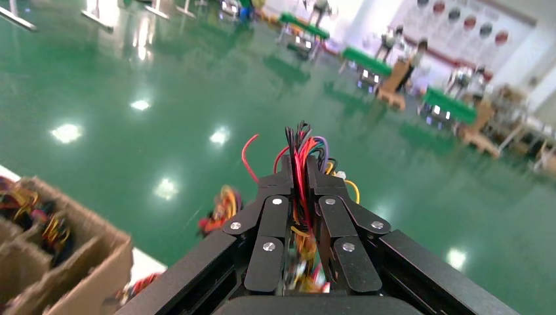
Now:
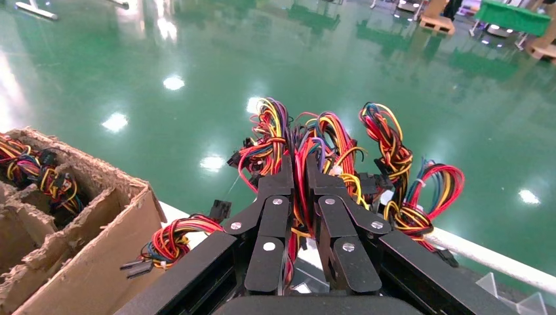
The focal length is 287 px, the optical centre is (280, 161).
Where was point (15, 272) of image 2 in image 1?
[16, 302]
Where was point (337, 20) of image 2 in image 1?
[308, 77]
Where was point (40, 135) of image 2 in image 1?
[44, 186]
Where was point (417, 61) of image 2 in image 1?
[373, 126]
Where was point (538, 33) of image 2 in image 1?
[469, 121]
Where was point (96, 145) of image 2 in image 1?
[55, 166]
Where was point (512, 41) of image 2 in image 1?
[449, 124]
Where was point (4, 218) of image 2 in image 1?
[9, 254]
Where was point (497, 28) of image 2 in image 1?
[438, 112]
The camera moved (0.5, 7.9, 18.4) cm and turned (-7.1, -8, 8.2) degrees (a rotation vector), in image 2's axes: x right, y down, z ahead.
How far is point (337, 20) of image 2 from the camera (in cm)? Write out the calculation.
In image 1: (308, 77)
Lens distortion: small
With the camera's turn undone = (308, 77) rotated by (7.1, 8, -8.2) degrees = (336, 28)
Parallax in y = 28 - 20 = 8 px, too small to triangulate
Depth ~ 436.8 cm
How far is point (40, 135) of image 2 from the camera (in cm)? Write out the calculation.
In image 1: (44, 186)
Lens distortion: small
With the camera's turn undone = (44, 186) rotated by (7.1, 8, -8.2) degrees = (109, 177)
Parallax in x = 109 - 40 = 69 px
Pixels from centre = 109 - 280 = -171 px
Depth = (focal length * move right - pixels from centre * move ahead) / parallax = (287 * 0.5 - (-171) * 18.4) / 69 = (143.5 - (-3146.4)) / 69 = 3289.9 / 69 = 47.7 cm
